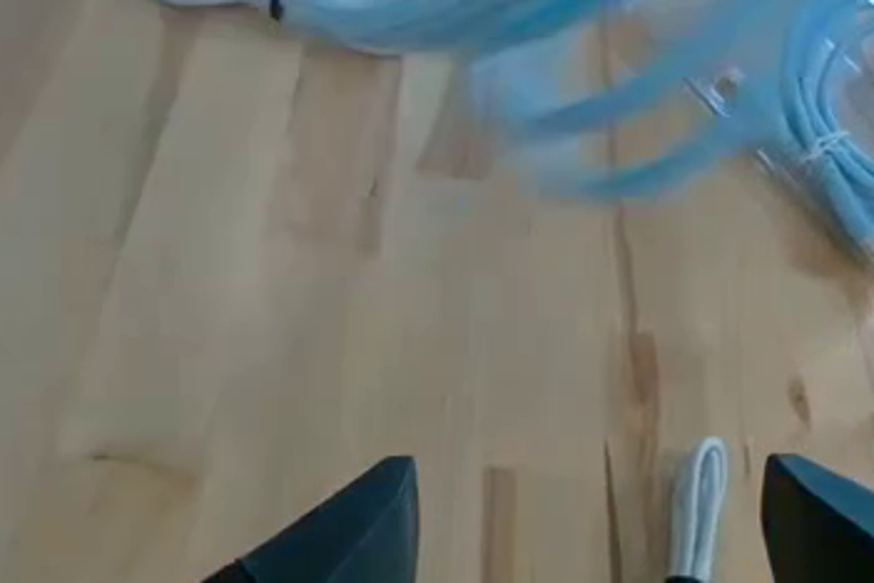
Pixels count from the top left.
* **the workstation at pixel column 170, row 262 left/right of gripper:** left
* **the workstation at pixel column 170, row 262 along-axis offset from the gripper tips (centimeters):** 18.1
